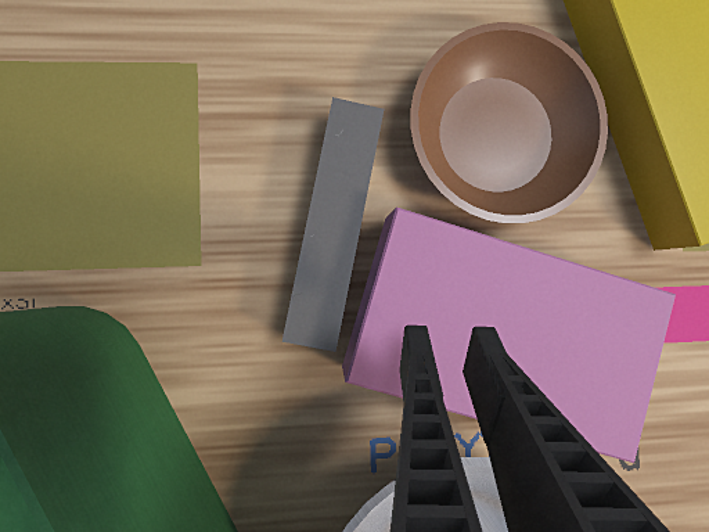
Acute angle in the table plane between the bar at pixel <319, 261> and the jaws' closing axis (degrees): 80
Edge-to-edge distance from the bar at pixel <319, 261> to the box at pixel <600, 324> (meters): 0.005
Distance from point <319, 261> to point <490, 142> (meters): 0.086
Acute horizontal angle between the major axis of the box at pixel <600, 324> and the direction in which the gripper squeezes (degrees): 15
